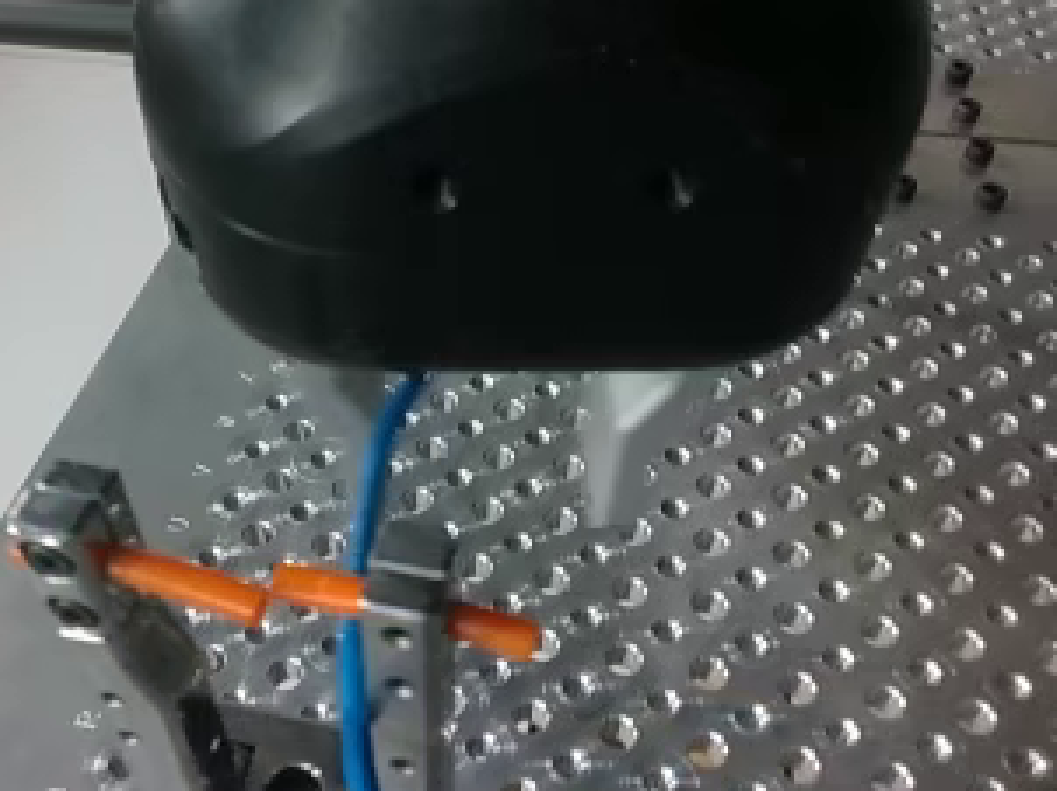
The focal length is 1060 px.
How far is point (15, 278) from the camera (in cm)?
152.0
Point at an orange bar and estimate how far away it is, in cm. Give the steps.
Location: (166, 575)
Opposite edges: (105, 560), (262, 607)
Span in the image = sqrt((262 - 105)^2 + (607 - 560)^2) = 164 px
Actual span ≈ 1.3 cm
Depth = focal length * actual span / span in the image = 1060 * 1.3 / 164 = 8.4 cm
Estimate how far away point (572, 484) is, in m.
0.296
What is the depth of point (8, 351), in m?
1.427
